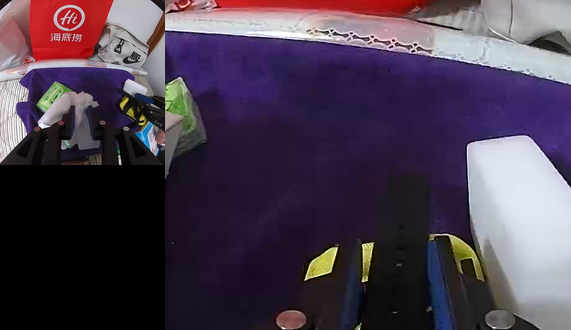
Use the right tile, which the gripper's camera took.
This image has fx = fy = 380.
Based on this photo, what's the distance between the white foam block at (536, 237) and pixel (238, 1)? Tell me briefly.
About 33.3 centimeters apart.
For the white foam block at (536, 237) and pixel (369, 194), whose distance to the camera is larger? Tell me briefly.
pixel (369, 194)
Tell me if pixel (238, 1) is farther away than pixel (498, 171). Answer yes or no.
yes
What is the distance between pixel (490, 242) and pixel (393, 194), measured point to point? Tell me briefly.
~4.2 centimeters
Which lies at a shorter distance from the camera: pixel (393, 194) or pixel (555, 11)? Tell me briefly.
That would be pixel (393, 194).
